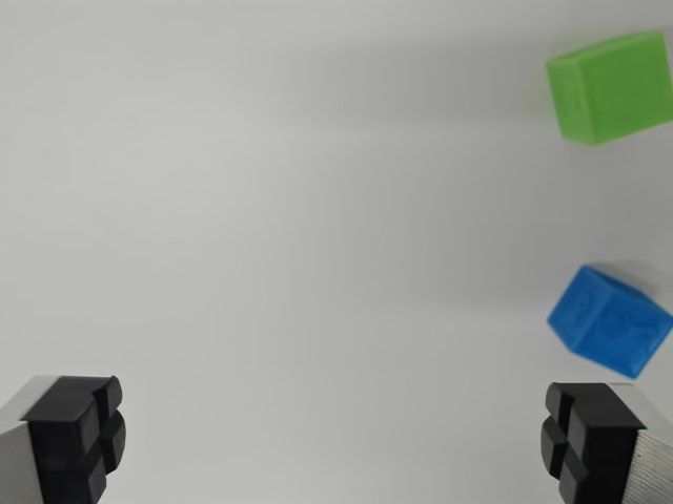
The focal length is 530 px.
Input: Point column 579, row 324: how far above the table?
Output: around 4.2 cm
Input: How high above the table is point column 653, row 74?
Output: around 5.1 cm
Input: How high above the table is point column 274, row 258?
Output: around 0.0 cm
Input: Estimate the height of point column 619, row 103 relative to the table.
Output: around 5.0 cm
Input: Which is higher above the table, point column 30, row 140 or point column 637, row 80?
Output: point column 637, row 80
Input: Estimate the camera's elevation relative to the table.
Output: around 39.5 cm
